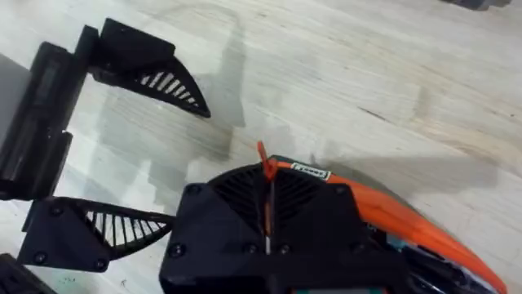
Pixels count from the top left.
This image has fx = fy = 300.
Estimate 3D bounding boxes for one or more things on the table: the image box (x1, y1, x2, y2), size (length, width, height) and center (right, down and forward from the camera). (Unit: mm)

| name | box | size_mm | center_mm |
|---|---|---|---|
| black plastic part | [91, 19, 210, 118] | [67, 45, 157] | [-71, -57, 284] |

